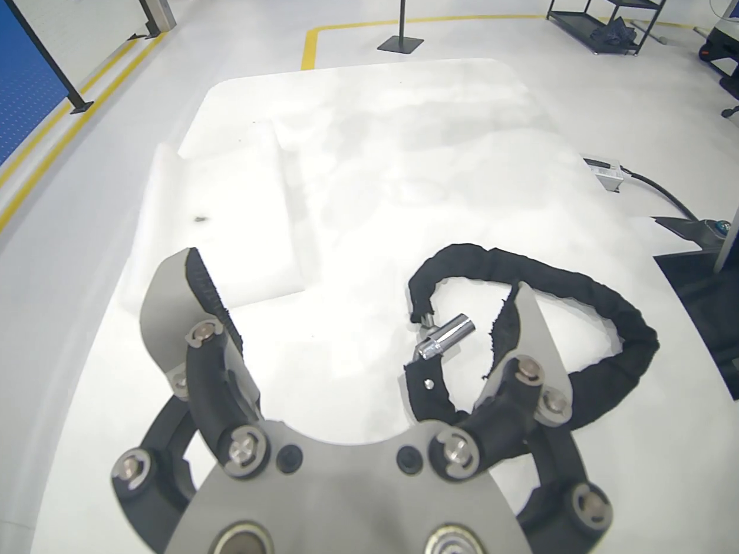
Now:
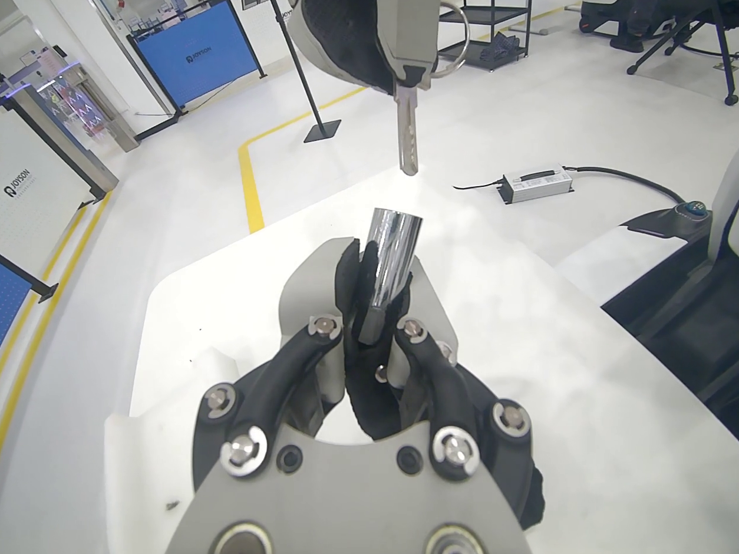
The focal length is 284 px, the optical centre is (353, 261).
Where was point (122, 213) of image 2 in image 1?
[171, 56]
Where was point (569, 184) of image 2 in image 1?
[617, 184]
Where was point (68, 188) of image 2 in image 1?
[126, 13]
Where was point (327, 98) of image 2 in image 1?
[418, 14]
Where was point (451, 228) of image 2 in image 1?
[511, 116]
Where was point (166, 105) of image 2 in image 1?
out of view
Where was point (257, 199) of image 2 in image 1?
hidden
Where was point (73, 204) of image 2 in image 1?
[126, 33]
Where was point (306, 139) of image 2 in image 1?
[380, 47]
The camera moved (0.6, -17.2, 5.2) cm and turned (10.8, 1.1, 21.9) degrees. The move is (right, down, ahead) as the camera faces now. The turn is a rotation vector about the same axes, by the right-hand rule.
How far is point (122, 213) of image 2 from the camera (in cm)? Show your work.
Same point in image 1: (171, 56)
Lens distortion: too large to triangulate
Estimated depth ≈ 256.9 cm
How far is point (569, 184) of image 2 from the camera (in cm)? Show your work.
Same point in image 1: (617, 184)
Lens distortion: too large to triangulate
Estimated depth ≈ 118.3 cm
